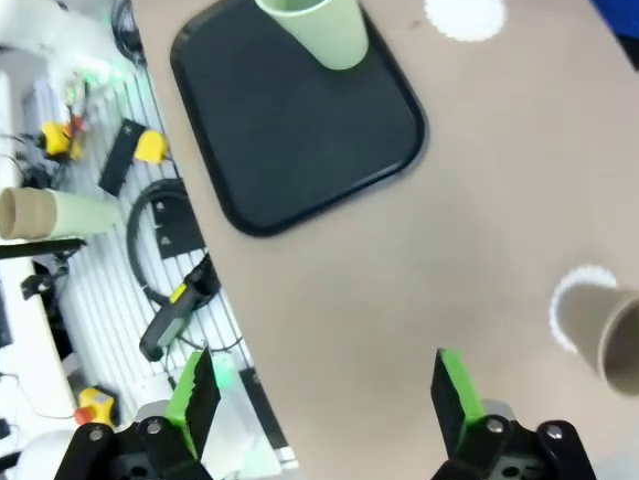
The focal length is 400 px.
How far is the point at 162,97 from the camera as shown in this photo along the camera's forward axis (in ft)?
1.707

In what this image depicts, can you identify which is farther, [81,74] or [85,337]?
[85,337]

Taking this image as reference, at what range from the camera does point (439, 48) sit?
418mm

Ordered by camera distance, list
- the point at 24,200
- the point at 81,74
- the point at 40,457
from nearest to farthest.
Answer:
the point at 40,457, the point at 24,200, the point at 81,74

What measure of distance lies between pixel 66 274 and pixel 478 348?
78.9 centimetres

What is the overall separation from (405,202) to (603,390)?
33.2cm

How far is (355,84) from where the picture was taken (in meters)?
0.443

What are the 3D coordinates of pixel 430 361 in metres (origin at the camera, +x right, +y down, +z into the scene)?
(0.126, 0.137, 0.428)

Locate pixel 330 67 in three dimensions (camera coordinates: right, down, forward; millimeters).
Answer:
(13, -204, 446)

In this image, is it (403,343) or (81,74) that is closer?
(403,343)

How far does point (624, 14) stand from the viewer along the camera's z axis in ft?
1.303

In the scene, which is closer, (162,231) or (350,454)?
(350,454)

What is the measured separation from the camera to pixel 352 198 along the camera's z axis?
0.450 m

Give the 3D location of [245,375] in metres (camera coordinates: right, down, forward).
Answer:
(-0.125, 0.229, 0.644)

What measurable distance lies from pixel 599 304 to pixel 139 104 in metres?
0.798

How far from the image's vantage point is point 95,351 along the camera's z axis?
2.458 ft

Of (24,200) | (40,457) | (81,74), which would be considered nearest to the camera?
(40,457)

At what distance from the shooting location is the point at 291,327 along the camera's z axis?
0.474m

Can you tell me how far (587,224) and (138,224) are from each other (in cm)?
72.3

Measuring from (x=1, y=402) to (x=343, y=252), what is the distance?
106.0 centimetres

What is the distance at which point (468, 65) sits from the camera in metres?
0.409

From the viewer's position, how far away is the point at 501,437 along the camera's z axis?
0.273 ft

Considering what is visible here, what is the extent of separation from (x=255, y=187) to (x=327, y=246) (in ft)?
0.374
